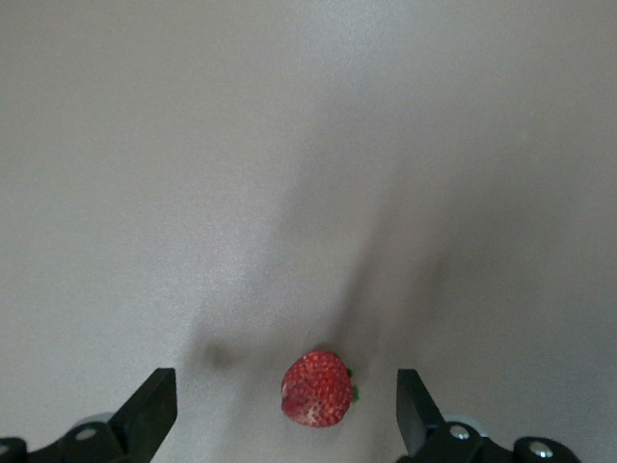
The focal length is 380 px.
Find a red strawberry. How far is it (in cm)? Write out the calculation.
Location: (318, 391)
Edge pixels: (318, 351), (318, 426)
Size in the image = 426 - 351 = 75 px
True size ≈ 3.1 cm
Depth = focal length · true size / size in the image = 380 · 3.1 / 75 = 15.7 cm
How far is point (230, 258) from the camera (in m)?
0.18
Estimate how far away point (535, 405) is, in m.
0.17
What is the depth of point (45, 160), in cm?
18.9
